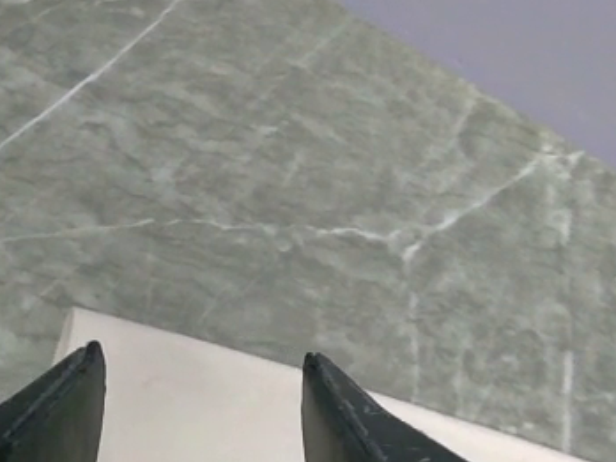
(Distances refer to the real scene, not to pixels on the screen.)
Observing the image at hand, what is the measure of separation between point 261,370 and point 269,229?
8.6cm

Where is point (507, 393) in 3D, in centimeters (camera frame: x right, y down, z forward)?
(12.9, 10.7, 46.2)

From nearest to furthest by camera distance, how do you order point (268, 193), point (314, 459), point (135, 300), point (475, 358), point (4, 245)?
point (314, 459), point (4, 245), point (135, 300), point (268, 193), point (475, 358)

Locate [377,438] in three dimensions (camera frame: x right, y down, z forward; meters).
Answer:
(0.010, 0.029, 0.095)

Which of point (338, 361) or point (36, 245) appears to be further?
point (338, 361)

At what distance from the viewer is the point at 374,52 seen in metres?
0.505

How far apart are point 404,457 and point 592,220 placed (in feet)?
1.663

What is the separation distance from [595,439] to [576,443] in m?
0.018

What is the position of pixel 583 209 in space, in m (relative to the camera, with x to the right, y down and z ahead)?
(0.207, -0.015, 0.552)

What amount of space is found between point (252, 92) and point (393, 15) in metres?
0.132

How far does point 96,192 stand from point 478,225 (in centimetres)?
26.4

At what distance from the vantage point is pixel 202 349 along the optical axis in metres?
0.374

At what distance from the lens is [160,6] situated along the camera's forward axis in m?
0.435

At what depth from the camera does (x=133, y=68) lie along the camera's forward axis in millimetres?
412

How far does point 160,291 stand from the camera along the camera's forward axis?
1.227 ft

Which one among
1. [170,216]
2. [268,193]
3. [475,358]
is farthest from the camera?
[475,358]

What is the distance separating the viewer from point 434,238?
476 mm

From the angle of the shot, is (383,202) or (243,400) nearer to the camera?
(243,400)

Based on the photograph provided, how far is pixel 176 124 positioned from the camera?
0.413 meters

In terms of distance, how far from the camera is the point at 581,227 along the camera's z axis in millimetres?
545

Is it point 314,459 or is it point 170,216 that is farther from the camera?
point 170,216

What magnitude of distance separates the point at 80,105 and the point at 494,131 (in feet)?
0.994

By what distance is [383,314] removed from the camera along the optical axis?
17.20 inches
